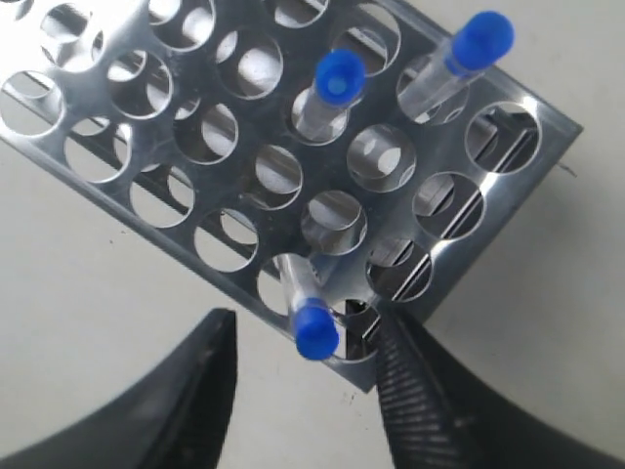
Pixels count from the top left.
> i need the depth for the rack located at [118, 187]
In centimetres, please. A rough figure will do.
About 16 cm from the camera.
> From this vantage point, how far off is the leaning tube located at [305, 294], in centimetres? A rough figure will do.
About 14 cm from the camera.
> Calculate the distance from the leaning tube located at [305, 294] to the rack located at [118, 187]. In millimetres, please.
approx 73 mm
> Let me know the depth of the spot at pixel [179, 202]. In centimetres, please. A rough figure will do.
Looks like 20 cm.
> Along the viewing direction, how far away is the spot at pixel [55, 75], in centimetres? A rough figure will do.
16 cm, roughly.
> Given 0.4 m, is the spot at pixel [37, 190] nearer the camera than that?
Yes.
